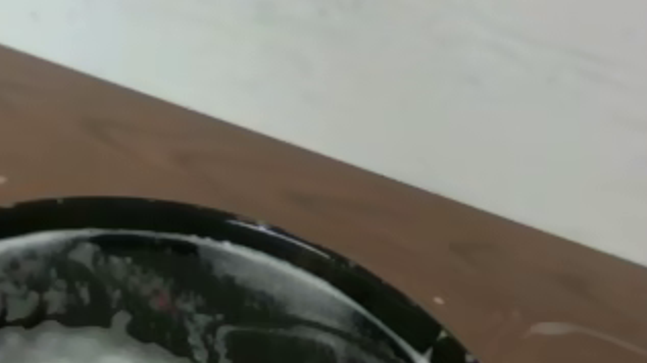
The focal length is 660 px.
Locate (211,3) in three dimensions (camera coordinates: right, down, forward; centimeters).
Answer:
(-10.5, -16.4, 60.9)

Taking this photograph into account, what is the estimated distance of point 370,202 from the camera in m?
0.58

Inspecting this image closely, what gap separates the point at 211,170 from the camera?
1.813 ft

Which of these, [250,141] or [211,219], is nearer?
[211,219]

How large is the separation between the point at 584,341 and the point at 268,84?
34.3 cm

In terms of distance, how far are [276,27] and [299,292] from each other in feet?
0.93

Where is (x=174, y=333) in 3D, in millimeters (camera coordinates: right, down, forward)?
(-84, 85, 359)

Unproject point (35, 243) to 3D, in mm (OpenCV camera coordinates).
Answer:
(-178, 38, 389)

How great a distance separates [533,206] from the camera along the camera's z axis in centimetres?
61.8

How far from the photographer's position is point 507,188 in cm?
61.8

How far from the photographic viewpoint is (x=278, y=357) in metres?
0.36

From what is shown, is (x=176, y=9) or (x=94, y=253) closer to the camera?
(x=94, y=253)

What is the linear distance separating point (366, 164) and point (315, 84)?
3.51 inches

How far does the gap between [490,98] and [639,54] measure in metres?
0.12

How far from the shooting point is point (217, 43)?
0.62m

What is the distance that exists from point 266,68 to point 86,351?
0.35m

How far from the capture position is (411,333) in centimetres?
40.0

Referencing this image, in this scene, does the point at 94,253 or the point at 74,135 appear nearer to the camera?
the point at 94,253

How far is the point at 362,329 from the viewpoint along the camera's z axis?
40.0cm

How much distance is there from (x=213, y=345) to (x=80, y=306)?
0.08 m

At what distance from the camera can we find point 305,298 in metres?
0.41
